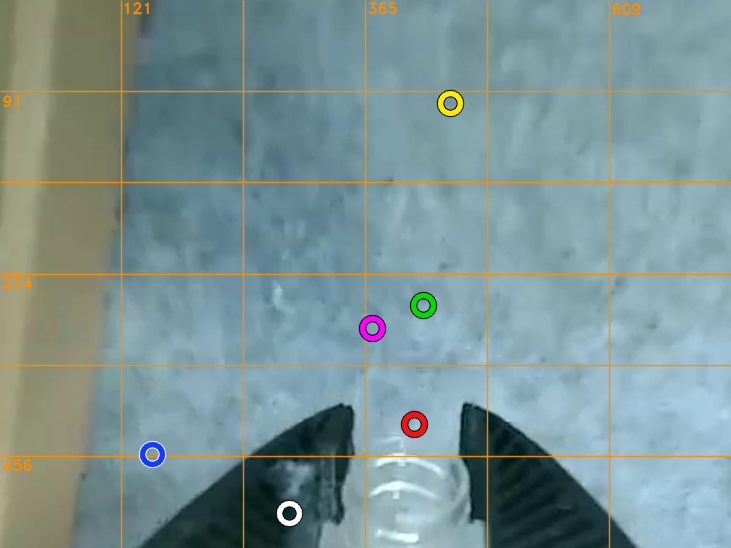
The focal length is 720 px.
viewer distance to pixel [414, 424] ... 16.1 cm
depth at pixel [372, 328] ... 15.8 cm
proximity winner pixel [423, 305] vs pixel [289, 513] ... pixel [289, 513]
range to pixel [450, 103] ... 15.0 cm
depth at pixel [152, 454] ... 16.6 cm
